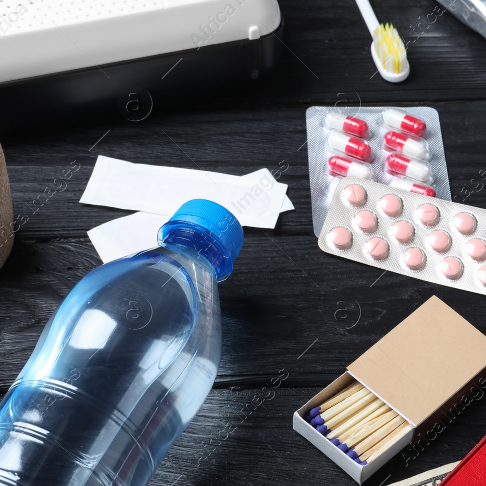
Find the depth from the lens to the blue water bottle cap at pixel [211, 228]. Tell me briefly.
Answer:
45.4 cm, roughly.
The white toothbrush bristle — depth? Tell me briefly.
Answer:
It's about 57.1 cm away.
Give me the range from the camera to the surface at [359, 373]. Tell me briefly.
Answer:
I'd say 44.5 cm.
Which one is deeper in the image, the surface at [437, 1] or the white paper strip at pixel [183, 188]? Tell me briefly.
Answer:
It would be the surface at [437, 1].
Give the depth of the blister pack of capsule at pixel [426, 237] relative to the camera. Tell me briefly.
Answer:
I'd estimate 50.4 cm.
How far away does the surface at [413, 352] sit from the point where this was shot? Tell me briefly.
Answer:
45.4 cm or so.
